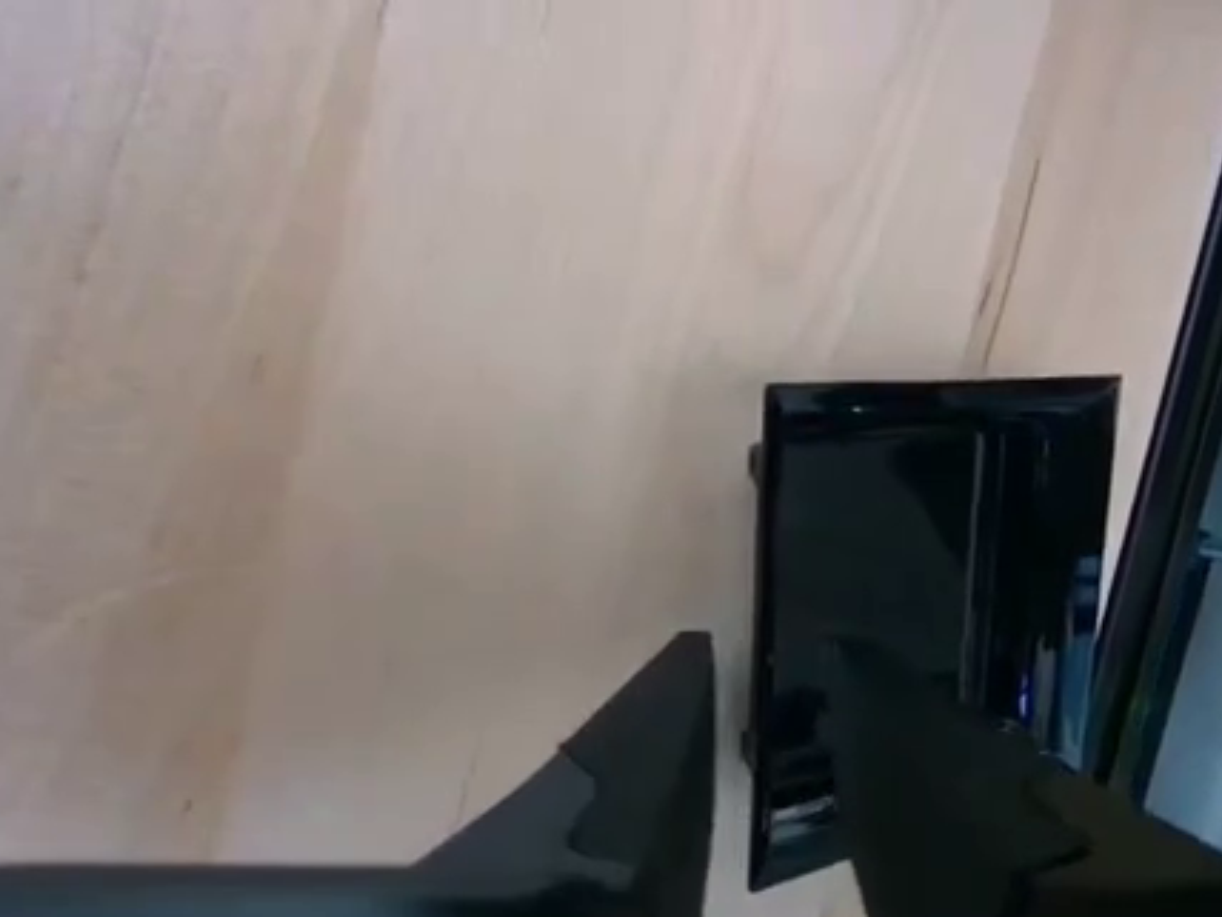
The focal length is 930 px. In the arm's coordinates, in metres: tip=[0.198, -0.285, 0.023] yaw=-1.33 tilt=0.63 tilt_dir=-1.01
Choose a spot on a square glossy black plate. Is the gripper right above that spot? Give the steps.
Square glossy black plate: at (929, 544)
Spot straight below the gripper: (777, 679)
Gap right in the image ~ 0.019 m
Gap up in the image ~ 0.015 m
Image right, in the arm's axes = (cos(yaw), sin(yaw)) = (cos(-1.33), sin(-1.33)) = (0.238, -0.971)
Image up, in the arm's axes = (-sin(yaw), cos(yaw)) = (0.971, 0.238)
Move = gap right * image right + gap up * image up = 0.019 * (0.238, -0.971) + 0.015 * (0.971, 0.238) = (0.019, -0.015) m
New position = tip + move = (0.198, -0.285) + (0.019, -0.015) = (0.217, -0.300) m
Distance to move = sqrt(0.019**2 + (-0.015)**2) = 0.024 m
Lined up (within 0.02 m)? 0.024 >= 0.02, so no
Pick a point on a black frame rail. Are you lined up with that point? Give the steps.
Black frame rail: at (1212, 372)
Spot straight below the gripper: (777, 679)
Gap right in the image ~ 0.106 m
Gap up in the image ~ 0.036 m
Image right, in the arm's axes = (cos(yaw), sin(yaw)) = (cos(-1.33), sin(-1.33)) = (0.238, -0.971)
Image up, in the arm's axes = (-sin(yaw), cos(yaw)) = (0.971, 0.238)
Move = gap right * image right + gap up * image up = 0.106 * (0.238, -0.971) + 0.036 * (0.971, 0.238) = (0.060, -0.094) m
New position = tip + move = (0.198, -0.285) + (0.060, -0.094) = (0.258, -0.379) m
Distance to move = sqrt(0.060**2 + (-0.094)**2) = 0.112 m
Lined up (within 0.02 m)? 0.112 >= 0.02, so no
